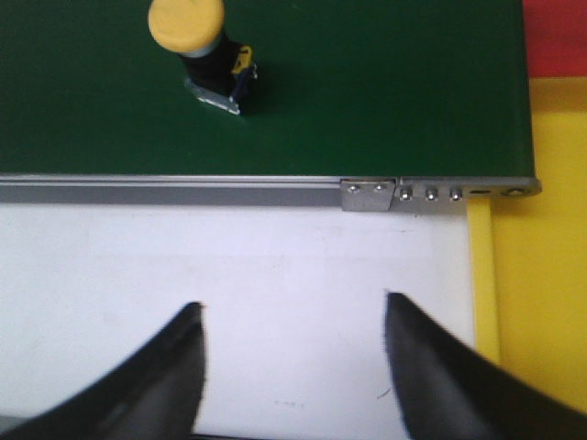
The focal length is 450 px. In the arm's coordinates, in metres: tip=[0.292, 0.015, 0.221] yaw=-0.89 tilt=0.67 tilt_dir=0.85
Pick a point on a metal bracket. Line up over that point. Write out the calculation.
Metal bracket: at (363, 196)
Going straight down, the gripper lands at: (342, 342)
Error right in the image ≈ 0.021 m
Error up in the image ≈ 0.089 m
Image right, in the arm's axes = (cos(yaw), sin(yaw)) = (cos(-0.89), sin(-0.89)) = (0.629, -0.777)
Image up, in the arm's axes = (-sin(yaw), cos(yaw)) = (0.777, 0.629)
Move = error right · image right + error up · image up = 0.021 · (0.629, -0.777) + 0.089 · (0.777, 0.629) = (0.082, 0.040) m
Target = tip + move = (0.292, 0.015) + (0.082, 0.040) = (0.374, 0.055) m
Distance to move = √(0.082² + 0.040²) = 0.091 m
Lined up to begin with (within 0.02 m)? 0.091 ≥ 0.02, so no
